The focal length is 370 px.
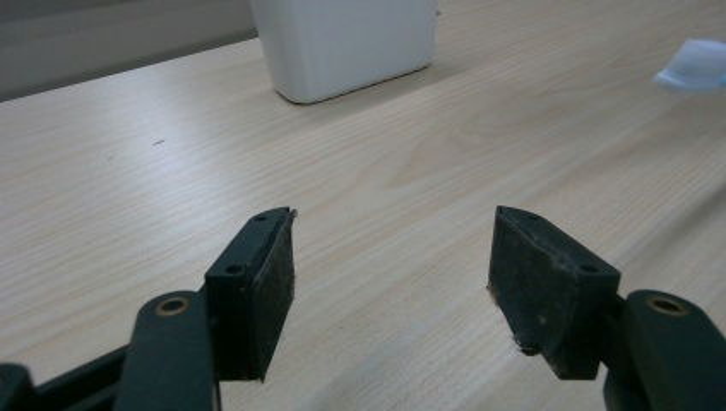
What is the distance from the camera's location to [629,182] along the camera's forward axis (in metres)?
0.20

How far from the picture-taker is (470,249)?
6.59 inches

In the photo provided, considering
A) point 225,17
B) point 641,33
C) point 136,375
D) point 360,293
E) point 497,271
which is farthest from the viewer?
point 225,17

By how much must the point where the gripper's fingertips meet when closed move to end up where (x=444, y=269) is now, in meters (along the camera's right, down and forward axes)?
(0.025, 0.020, 0.046)

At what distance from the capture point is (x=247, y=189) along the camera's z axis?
0.701 ft

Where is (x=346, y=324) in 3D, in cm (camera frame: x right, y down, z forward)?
(-0.6, 4.5, 14.2)

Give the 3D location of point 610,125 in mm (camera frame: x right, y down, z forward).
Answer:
(161, -52, 241)

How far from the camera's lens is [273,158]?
0.781ft

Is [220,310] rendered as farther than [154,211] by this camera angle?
No

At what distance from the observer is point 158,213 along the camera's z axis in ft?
0.67

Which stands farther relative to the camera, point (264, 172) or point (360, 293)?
point (264, 172)

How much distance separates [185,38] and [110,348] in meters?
1.51

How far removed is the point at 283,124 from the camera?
273 mm

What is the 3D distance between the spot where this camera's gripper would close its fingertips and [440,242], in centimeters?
6.5

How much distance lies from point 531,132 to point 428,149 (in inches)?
2.75

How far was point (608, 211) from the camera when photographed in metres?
0.18

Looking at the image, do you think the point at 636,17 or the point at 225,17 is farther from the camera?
the point at 225,17

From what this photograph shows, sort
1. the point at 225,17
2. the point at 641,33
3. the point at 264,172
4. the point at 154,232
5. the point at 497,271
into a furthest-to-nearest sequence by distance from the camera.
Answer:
the point at 225,17, the point at 641,33, the point at 264,172, the point at 154,232, the point at 497,271

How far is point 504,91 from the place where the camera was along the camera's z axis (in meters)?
0.29

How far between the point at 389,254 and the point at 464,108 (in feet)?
0.50

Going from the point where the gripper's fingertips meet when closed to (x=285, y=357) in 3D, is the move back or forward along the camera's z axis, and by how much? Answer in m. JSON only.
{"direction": "forward", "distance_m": 0.020}

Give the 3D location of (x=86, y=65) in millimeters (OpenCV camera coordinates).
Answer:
(-932, -472, 1242)

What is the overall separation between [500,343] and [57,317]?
0.18 meters

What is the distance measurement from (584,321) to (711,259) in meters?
0.14

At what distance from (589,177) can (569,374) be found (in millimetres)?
161

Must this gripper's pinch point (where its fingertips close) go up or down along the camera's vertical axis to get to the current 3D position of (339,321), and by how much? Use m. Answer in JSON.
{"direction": "down", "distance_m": 0.037}

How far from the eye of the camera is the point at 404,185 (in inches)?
8.13
